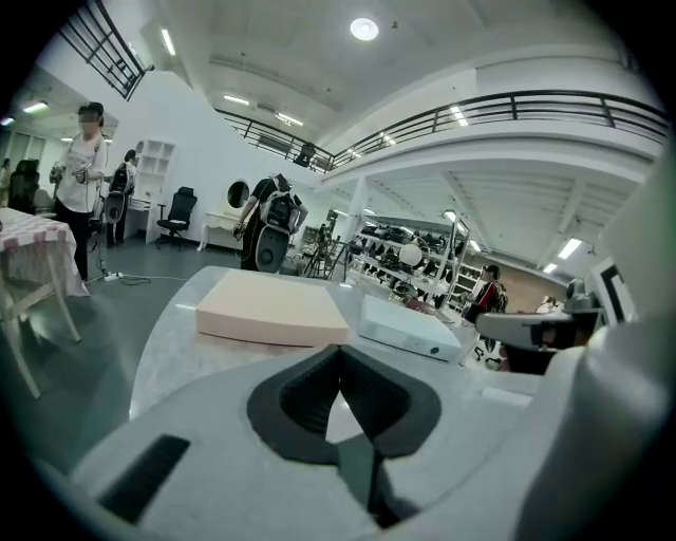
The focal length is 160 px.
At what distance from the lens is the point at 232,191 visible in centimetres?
279.2

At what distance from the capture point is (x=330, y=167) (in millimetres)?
5065

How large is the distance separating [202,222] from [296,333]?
3579 millimetres

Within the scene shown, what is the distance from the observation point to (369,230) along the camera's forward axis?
9.598ft

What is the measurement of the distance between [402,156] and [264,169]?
2.787 meters

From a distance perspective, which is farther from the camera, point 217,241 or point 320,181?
point 320,181

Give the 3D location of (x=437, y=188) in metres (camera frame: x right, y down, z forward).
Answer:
(2.025, -1.548, 2.745)

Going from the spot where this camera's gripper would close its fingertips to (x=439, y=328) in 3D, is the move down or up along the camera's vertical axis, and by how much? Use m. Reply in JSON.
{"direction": "down", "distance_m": 0.170}

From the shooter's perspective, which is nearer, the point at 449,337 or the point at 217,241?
the point at 449,337

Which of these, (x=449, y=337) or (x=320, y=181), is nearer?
(x=449, y=337)

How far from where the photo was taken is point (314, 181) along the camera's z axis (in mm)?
4893

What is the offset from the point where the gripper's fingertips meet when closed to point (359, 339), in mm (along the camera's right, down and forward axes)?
(53, 156, 309)

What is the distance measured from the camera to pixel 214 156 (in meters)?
2.328

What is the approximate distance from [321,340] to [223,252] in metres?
3.444

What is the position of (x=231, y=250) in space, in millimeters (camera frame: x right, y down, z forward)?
(-2308, -304, 3105)

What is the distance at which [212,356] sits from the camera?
0.679ft

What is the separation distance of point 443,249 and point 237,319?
7.585 feet

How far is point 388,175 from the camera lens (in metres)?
2.661

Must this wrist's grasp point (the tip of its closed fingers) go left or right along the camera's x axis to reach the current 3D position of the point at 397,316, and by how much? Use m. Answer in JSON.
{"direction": "right", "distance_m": 0.194}

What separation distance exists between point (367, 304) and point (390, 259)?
2.087 meters

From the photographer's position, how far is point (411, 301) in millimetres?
790

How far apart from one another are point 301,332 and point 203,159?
3.883 m

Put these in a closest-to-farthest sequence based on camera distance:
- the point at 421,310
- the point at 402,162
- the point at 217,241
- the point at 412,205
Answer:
the point at 421,310
the point at 402,162
the point at 217,241
the point at 412,205

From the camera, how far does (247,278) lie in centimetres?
42.5

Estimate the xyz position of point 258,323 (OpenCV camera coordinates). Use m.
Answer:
(-0.149, 0.111, 0.272)

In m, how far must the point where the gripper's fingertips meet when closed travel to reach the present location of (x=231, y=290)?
0.344

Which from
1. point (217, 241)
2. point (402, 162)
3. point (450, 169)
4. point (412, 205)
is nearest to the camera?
point (450, 169)
